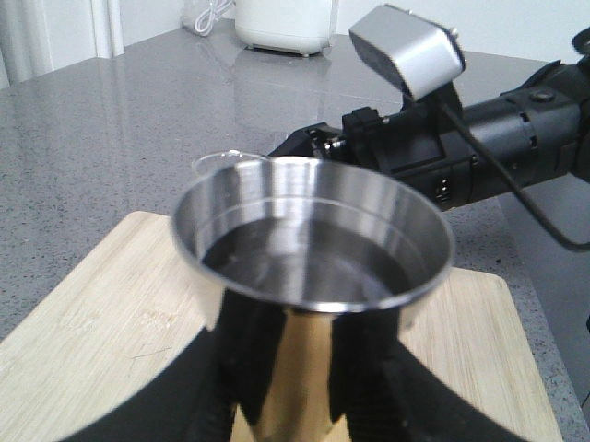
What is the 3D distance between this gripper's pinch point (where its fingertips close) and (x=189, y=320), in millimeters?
154

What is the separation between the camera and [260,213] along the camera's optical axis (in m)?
0.10

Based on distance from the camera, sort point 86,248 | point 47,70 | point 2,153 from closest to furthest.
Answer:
1. point 86,248
2. point 2,153
3. point 47,70

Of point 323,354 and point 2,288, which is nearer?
point 323,354

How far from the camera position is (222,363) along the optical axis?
0.269 ft

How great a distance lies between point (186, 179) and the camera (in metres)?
0.44

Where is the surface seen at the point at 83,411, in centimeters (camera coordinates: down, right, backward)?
(9.2, -9.4, -20.3)

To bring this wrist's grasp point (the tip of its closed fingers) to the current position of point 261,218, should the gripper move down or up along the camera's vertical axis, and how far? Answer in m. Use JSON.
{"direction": "up", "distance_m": 0.030}

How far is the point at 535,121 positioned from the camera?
0.25 meters

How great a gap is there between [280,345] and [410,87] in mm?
168

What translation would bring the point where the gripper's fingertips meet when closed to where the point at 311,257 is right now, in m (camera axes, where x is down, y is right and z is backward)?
(-0.021, 0.004, 0.016)

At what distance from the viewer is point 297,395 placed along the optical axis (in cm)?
7.4

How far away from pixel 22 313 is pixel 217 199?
0.24 m

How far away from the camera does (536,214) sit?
248mm

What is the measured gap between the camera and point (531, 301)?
32.7cm

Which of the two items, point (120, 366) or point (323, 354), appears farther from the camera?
point (120, 366)

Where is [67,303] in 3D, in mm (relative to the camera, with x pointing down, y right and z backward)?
(57, -129, -259)

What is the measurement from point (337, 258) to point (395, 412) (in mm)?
36

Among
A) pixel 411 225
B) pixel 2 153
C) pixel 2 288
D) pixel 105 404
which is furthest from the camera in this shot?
pixel 2 153

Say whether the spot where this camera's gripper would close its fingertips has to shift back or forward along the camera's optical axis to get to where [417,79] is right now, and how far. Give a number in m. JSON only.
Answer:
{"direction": "forward", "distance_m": 0.088}

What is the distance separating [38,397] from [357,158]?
192mm

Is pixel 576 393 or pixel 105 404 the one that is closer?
pixel 105 404

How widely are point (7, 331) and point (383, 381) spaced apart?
10.12 inches

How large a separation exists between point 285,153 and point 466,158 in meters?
0.10

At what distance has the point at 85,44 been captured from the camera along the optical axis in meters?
0.76

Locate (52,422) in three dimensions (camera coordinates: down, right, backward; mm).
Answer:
(95, -105, -198)

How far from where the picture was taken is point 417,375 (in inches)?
3.15
